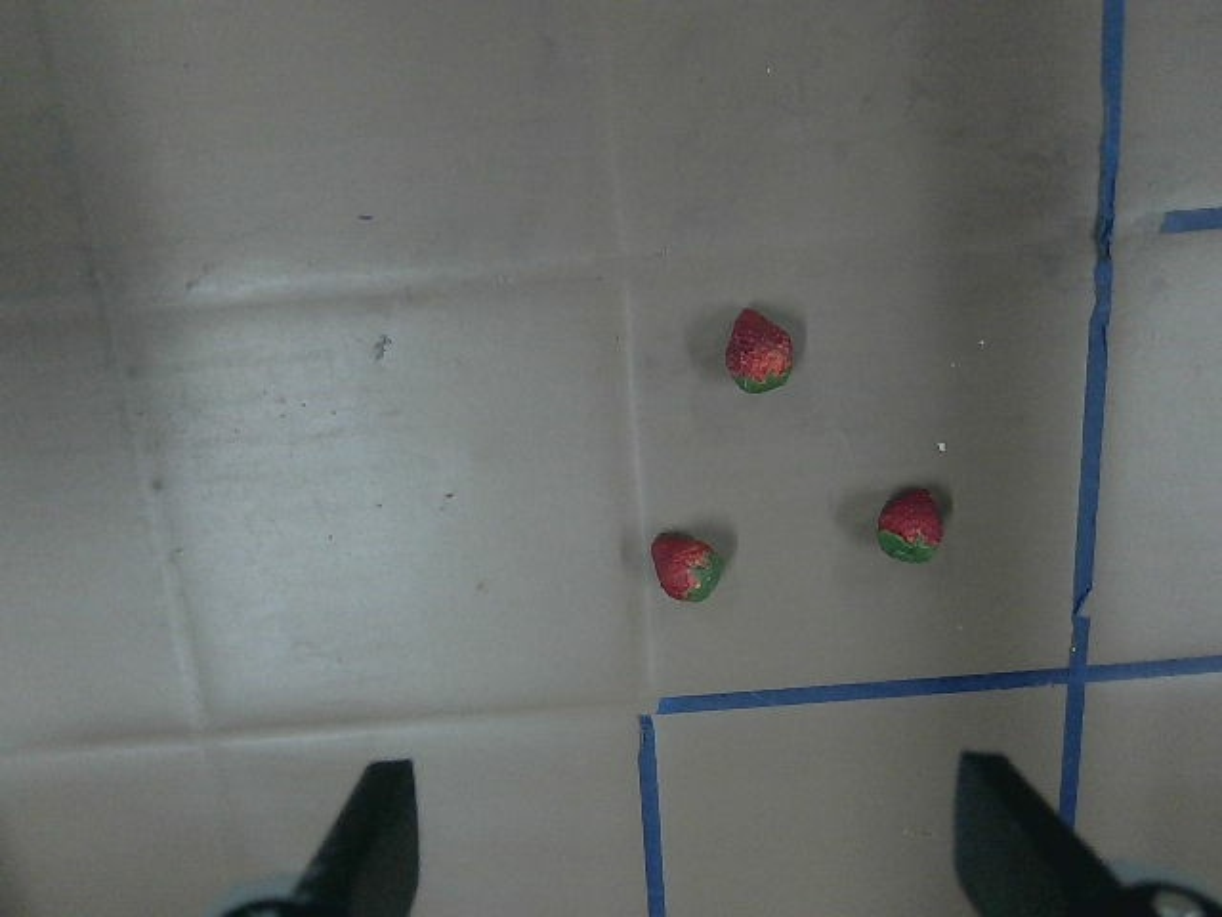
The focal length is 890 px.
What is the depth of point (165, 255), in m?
0.422
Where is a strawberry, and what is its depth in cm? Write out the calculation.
Pixel: (760, 344)
Edge pixels: (748, 390), (771, 321)
Size in pixels = √((771 - 748)² + (390 - 321)²) = 73 px
Real size ≈ 3.4 cm
Depth = focal length · real size / size in pixels = 890 · 3.4 / 73 = 41.5 cm
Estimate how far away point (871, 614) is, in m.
0.473
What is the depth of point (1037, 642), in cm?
47.8
